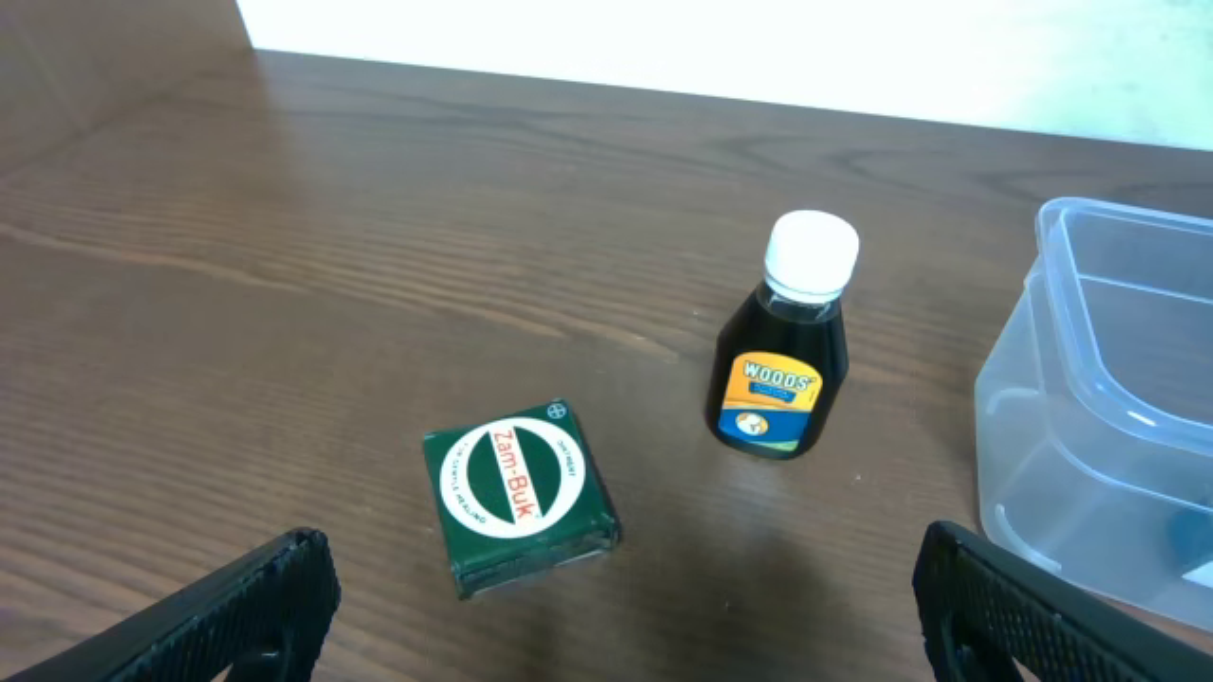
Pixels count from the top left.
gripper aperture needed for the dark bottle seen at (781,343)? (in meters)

Around 0.046 m across.

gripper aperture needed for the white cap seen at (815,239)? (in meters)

Around 0.029 m across.

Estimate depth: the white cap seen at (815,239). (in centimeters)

It's roughly 21.5 cm from the lens.

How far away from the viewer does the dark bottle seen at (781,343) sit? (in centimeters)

It's 23.6 cm away.

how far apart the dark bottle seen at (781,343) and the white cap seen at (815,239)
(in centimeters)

About 4.3 cm apart.

